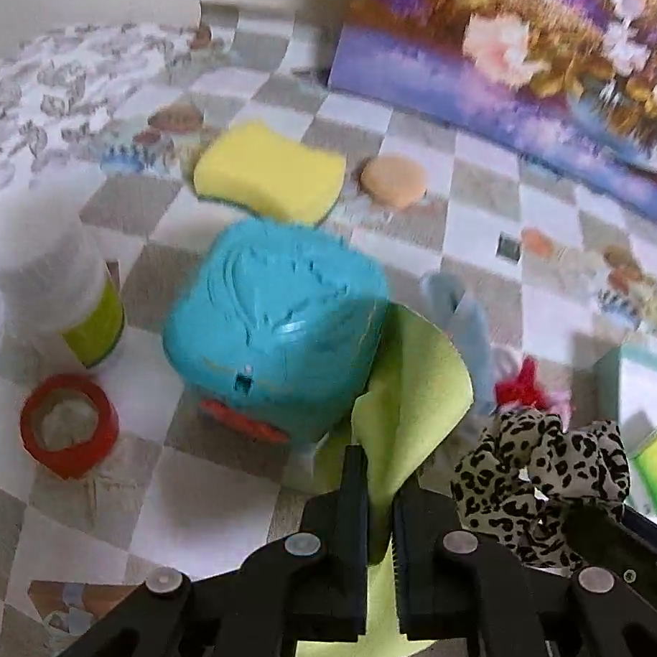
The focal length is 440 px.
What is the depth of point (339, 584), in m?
0.07
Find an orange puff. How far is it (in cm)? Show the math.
Pixel: (391, 181)
Endpoints: (365, 166), (424, 195)
Apparent span = sqrt((424 - 365)^2 + (195 - 166)^2) = 66 px
Real span: about 5.1 cm
Distance from the camera = focal length * real span / apparent span = 440 * 5.1 / 66 = 34.0 cm
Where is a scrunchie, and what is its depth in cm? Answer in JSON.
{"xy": [544, 468], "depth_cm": 15.3}
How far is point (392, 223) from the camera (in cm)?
31.8
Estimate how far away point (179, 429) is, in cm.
21.7
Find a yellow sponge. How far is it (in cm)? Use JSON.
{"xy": [268, 169], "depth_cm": 27.7}
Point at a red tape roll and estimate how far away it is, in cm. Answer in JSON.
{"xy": [67, 426], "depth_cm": 19.9}
